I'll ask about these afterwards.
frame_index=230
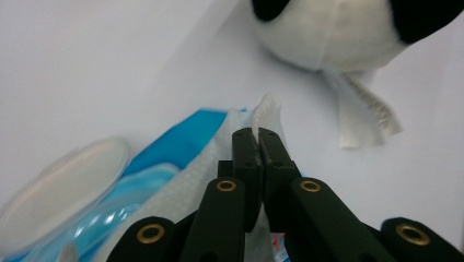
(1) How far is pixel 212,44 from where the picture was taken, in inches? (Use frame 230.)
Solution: 9.4
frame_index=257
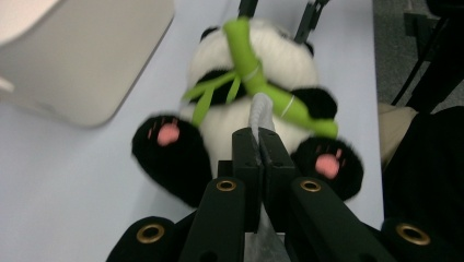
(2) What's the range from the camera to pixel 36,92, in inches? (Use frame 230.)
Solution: 8.8
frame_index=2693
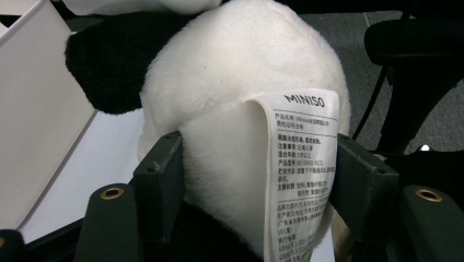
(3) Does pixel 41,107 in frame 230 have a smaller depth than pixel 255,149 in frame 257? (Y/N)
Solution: N.
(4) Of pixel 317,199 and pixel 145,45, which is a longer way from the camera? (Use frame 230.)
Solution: pixel 145,45
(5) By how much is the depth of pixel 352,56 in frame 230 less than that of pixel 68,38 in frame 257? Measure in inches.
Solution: 1.5
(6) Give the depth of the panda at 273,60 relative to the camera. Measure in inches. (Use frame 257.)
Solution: 7.7
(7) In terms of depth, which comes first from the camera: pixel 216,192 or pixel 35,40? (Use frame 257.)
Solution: pixel 216,192
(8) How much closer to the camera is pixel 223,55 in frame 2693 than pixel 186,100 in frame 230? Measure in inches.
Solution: 4.5
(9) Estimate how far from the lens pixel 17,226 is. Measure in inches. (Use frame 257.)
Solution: 10.2
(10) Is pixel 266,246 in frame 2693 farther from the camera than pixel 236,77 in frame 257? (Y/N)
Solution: N.
